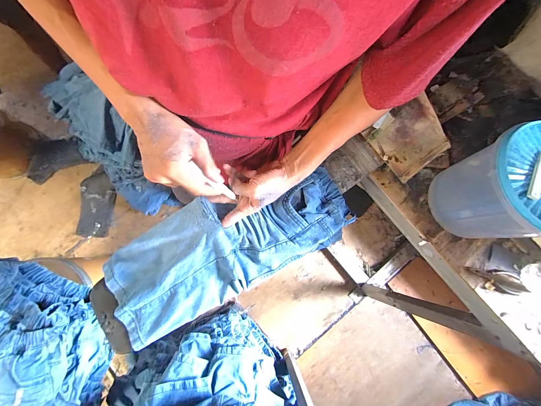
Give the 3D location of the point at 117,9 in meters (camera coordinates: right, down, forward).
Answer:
(-0.130, -0.164, 0.202)

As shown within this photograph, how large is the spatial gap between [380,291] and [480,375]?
2.548ft

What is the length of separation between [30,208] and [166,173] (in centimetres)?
168.4

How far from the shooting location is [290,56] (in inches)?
8.41

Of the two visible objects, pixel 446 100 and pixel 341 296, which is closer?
pixel 446 100

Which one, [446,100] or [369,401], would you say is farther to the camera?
[369,401]

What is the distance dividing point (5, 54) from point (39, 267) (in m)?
1.725

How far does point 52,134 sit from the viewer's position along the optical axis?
1508 mm

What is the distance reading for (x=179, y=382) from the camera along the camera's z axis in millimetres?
698

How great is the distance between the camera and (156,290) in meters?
0.414

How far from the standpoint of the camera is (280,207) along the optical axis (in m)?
0.458

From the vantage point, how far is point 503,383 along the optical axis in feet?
4.022

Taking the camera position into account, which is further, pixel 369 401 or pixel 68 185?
pixel 68 185

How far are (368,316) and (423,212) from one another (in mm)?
950

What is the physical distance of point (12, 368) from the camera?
57.9 cm

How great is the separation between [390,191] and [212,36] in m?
0.493

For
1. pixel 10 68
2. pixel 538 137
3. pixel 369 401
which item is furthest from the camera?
pixel 10 68

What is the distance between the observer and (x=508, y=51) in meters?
0.672

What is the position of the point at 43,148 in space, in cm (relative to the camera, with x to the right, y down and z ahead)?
(-139.1, -33.2, 146.3)

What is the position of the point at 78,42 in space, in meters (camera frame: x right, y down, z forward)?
(-0.229, -0.192, 0.285)

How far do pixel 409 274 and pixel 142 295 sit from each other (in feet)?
4.370

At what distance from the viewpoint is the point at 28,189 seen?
54.90 inches

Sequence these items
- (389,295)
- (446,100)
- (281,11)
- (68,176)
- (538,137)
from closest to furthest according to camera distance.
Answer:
(281,11)
(538,137)
(446,100)
(389,295)
(68,176)
